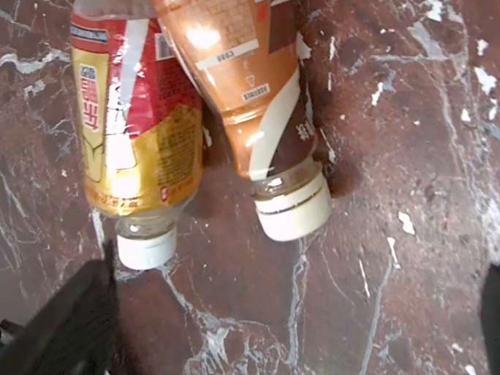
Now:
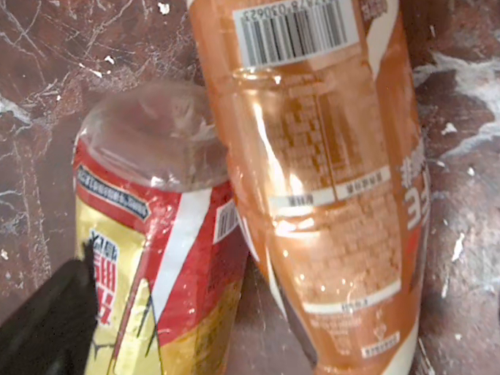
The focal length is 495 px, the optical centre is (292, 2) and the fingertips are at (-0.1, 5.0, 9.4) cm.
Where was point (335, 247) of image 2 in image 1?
[201, 12]
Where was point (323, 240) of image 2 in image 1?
[193, 8]
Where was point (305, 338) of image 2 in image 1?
[209, 99]
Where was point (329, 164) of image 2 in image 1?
out of view
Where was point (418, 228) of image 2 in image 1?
[273, 12]
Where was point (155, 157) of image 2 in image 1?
[110, 2]
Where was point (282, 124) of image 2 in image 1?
out of view
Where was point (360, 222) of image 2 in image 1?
out of view
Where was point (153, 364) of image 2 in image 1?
[128, 154]
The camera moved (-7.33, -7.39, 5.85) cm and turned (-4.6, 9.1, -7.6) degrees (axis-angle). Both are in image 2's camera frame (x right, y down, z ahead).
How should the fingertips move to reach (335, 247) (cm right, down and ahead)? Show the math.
Same point in image 1: (201, 12)
Lens distortion: small
Corrected for the turn = (201, 12) rotated by (4.6, -9.1, 7.6) degrees = (119, -46)
Parallax in y = -46 - 247 = -293 px
Pixels from centre = -46 - 2 = -48 px
Depth = (focal length * move down - pixels from centre * move ahead) / parallax = (495 * (-7.39) - (-48) * 5.85) / (-293) = (-3658.05 - (-280.8)) / (-293) = -3377.25 / (-293) = 11.5 cm
Right of the camera: about 1.0 cm
Down from the camera: about 5.3 cm
Offset = (right, down, depth) - fingertips = (1.0, 5.3, 11.5) - (-0.1, 5.0, 9.4) = (1.1, 0.3, 2.1) cm
Would closing now pinch that exact spot? no
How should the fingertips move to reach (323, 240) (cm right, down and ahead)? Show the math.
Same point in image 1: (193, 8)
Lens distortion: small
Corrected for the turn = (193, 8) rotated by (4.6, -9.1, 7.6) degrees = (110, -52)
Parallax in y = -52 - 240 = -292 px
Pixels from centre = -52 - 2 = -54 px
Depth = (focal length * move down - pixels from centre * move ahead) / parallax = (495 * (-7.39) - (-54) * 5.85) / (-292) = (-3658.05 - (-315.9)) / (-292) = -3342.15 / (-292) = 11.4 cm
Right of the camera: about 0.7 cm
Down from the camera: about 5.1 cm
Offset = (right, down, depth) - fingertips = (0.7, 5.1, 11.4) - (-0.1, 5.0, 9.4) = (0.8, 0.1, 2.0) cm
Would closing now pinch that exact spot? no
